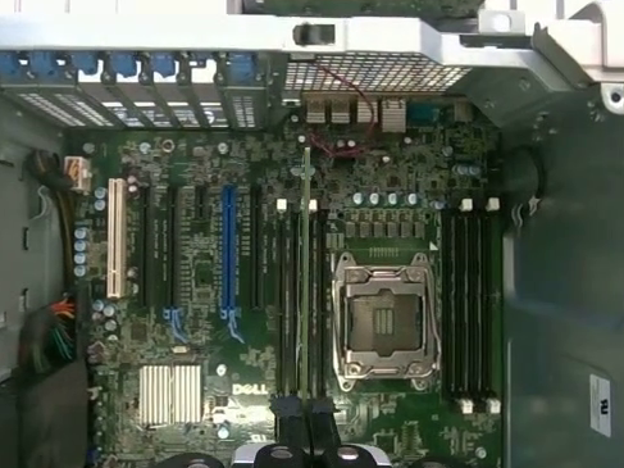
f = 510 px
Assess if pixel (581, 445) is at a larger distance from the camera than pixel (559, 37). Yes or no?

yes

What's the depth to pixel (53, 367)?

~0.307 meters

At what distance from the camera does pixel (568, 387) appear?

~0.314 meters

Identify the one closer to the camera: pixel (572, 226) or pixel (232, 407).

pixel (572, 226)

Pixel (232, 407) and pixel (53, 367): distance?

~0.130 meters

Work out how far pixel (272, 90) is from pixel (568, 387).

~0.264 meters

Camera-to-pixel (272, 90) range?

~0.340 meters

